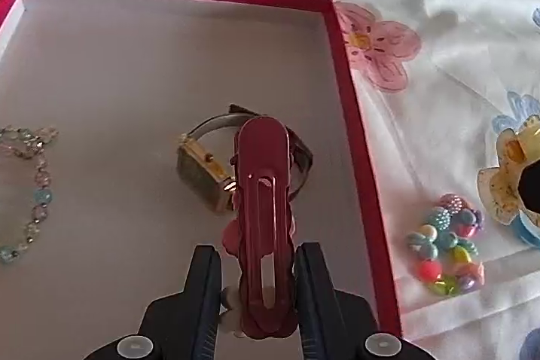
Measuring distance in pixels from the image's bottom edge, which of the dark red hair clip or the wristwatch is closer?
the dark red hair clip
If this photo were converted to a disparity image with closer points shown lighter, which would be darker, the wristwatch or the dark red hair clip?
the wristwatch
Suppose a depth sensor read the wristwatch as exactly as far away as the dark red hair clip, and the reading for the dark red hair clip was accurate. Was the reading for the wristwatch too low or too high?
too low
